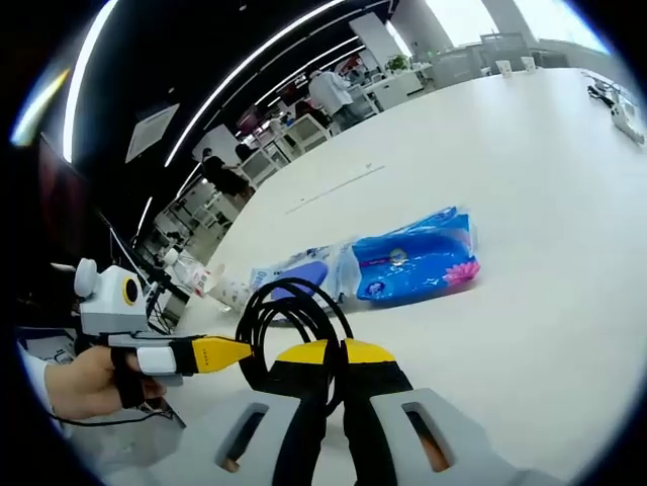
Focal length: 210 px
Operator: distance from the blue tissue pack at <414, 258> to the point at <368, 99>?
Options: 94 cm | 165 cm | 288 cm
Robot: 288 cm
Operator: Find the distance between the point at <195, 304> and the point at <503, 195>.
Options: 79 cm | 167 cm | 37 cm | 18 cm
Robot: 79 cm
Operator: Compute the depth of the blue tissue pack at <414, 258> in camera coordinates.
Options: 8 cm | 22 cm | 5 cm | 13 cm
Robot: 22 cm
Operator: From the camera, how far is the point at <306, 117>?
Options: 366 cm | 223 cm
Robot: 223 cm
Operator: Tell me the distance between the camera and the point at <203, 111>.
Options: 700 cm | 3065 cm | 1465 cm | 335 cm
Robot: 335 cm
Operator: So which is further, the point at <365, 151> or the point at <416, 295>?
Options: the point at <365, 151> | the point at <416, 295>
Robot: the point at <365, 151>
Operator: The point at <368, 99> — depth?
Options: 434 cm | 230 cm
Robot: 230 cm
